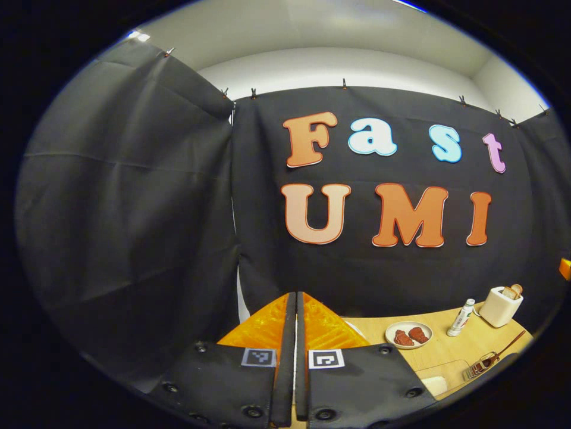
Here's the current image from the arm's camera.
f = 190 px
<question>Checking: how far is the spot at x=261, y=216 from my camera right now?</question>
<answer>98.1 centimeters</answer>
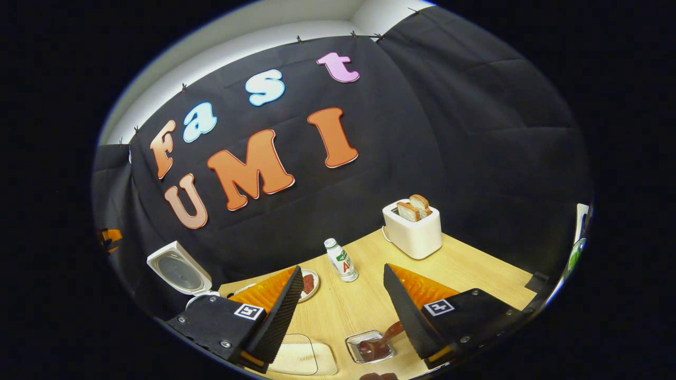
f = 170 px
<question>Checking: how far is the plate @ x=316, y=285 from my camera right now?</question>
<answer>48.8 centimeters</answer>
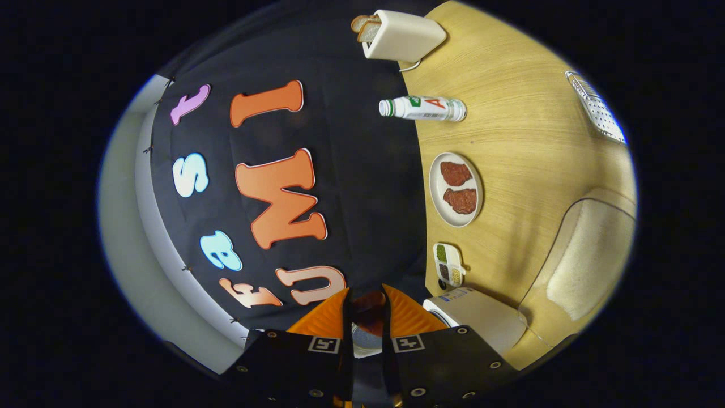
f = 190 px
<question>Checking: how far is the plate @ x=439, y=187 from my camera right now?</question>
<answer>51.6 centimeters</answer>
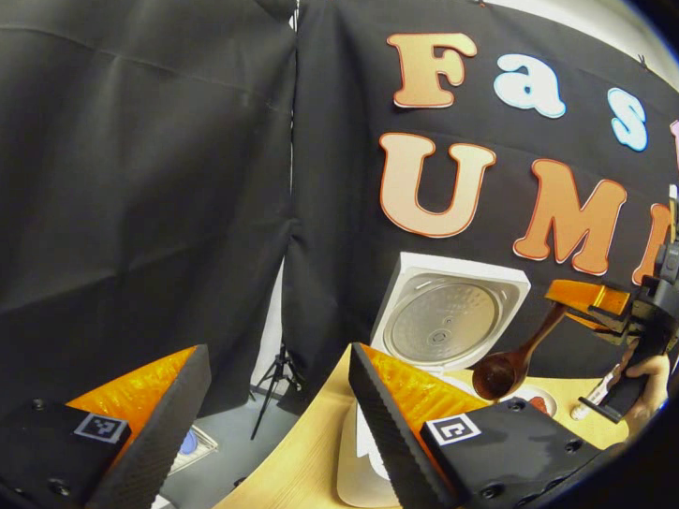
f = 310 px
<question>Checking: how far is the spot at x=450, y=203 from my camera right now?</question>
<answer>78.3 centimeters</answer>
